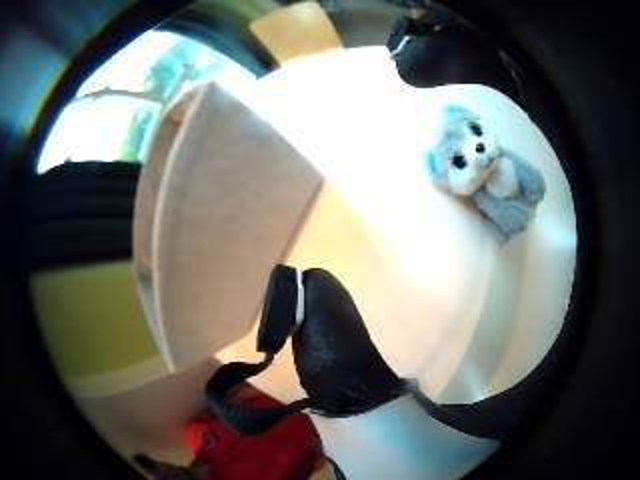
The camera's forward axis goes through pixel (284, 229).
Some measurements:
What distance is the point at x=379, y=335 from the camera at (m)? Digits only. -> 0.155
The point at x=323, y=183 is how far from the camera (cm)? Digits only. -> 20.4
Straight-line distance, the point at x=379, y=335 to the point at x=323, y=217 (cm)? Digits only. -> 17.7
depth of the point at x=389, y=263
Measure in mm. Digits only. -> 159
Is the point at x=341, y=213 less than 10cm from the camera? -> No.
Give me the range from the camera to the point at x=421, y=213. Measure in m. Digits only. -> 0.141
